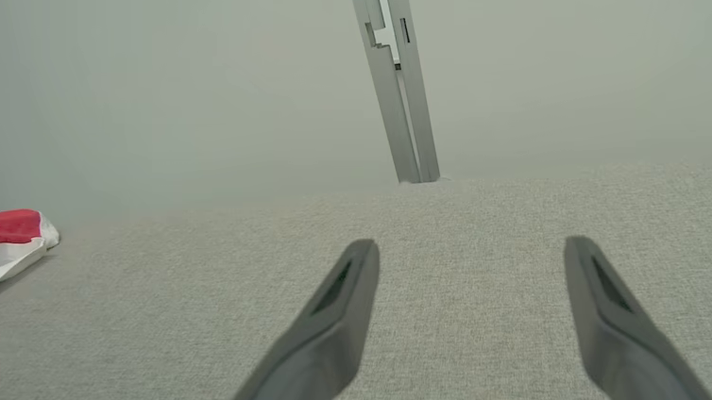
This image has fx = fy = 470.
**Question:** Need to know if point (x=114, y=261) is further from the camera than point (x=227, y=358). Yes or no?
**Answer:** Yes.

**Question:** Please compare point (x=650, y=128) and point (x=84, y=209) and say which is nearer to the camera. Reply in plain English.
**Answer:** Of point (x=650, y=128) and point (x=84, y=209), nearest the camera position is point (x=650, y=128).

**Question:** What is the direct line distance between point (x=84, y=209) and point (x=678, y=119) (mm)? No need to be exact. Reply in plain English.
**Answer:** Point (x=84, y=209) and point (x=678, y=119) are 1106 mm apart.

**Question:** Does point (x=32, y=185) appear closer to the camera than point (x=678, y=119) in this picture? Yes or no?
**Answer:** No.

**Question:** How long would a straight line from point (x=650, y=128) to point (x=114, y=261) be (mm)? No need to be exact. Reply in plain English.
**Answer:** The distance separating point (x=650, y=128) and point (x=114, y=261) is roughly 704 mm.

**Question:** Estimate how far from the lens point (x=522, y=191) is. Give it in mm. No need to be exact. Reply in plain English.
**Answer:** Seen from the camera, point (x=522, y=191) lies at a depth of 403 mm.

**Question:** Q: distance between point (x=522, y=191) and point (x=227, y=358) (mm)? No need to be exact. Reply in plain English.
**Answer:** Between point (x=522, y=191) and point (x=227, y=358), the distance is 269 mm.

